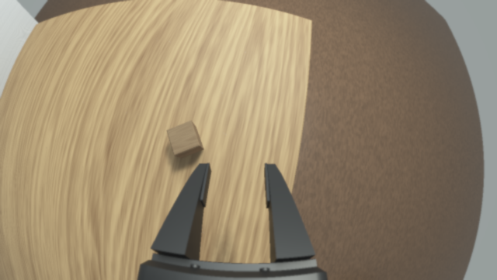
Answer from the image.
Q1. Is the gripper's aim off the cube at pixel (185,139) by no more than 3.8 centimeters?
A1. no

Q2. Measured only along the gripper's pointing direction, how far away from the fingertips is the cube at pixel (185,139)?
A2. 0.081 meters

